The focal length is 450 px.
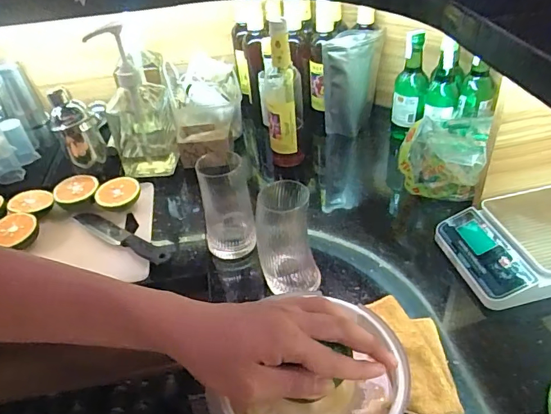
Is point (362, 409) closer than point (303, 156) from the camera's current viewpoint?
Yes

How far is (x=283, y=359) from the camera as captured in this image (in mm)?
315

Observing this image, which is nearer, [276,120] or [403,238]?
[276,120]

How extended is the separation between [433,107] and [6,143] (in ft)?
2.629

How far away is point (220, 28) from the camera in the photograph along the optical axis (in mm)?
1011

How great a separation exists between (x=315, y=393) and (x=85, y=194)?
1.961ft

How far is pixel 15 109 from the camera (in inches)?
37.14

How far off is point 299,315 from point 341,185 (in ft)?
2.448

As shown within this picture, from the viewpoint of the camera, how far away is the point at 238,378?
0.308 m

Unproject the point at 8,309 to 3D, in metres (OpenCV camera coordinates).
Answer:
(-0.182, 0.070, 0.304)

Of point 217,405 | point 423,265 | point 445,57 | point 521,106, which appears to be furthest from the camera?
point 423,265

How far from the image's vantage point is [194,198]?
895 millimetres

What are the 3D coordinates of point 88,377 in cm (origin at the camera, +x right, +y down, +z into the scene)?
(-36.7, 33.5, 87.6)

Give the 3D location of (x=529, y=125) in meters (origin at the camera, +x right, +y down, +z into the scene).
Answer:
(0.338, -0.109, 0.595)

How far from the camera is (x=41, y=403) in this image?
41.66 inches

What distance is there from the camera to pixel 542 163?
0.645 m

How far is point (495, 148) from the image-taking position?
611 millimetres

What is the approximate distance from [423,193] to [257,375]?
1.751ft

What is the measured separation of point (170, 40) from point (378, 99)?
20.31 inches

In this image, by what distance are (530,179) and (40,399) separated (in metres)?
1.133

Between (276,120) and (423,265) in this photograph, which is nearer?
(276,120)

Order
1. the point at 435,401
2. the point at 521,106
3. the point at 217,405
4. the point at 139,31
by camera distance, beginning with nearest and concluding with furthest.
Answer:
the point at 217,405 → the point at 435,401 → the point at 521,106 → the point at 139,31

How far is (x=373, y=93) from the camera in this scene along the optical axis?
92.0 centimetres
